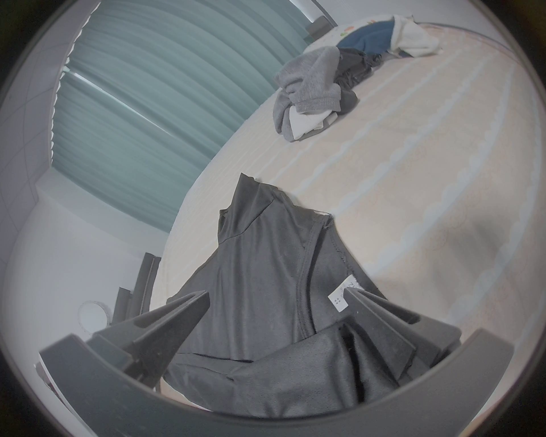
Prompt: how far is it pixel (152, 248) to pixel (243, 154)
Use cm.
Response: About 236.1 cm

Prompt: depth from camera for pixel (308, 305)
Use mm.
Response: About 135 mm

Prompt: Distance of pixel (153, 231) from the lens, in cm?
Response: About 204.0 cm

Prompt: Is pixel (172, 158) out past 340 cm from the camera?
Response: No

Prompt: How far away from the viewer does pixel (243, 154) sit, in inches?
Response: About 21.3 in

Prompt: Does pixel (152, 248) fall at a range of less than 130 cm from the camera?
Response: No

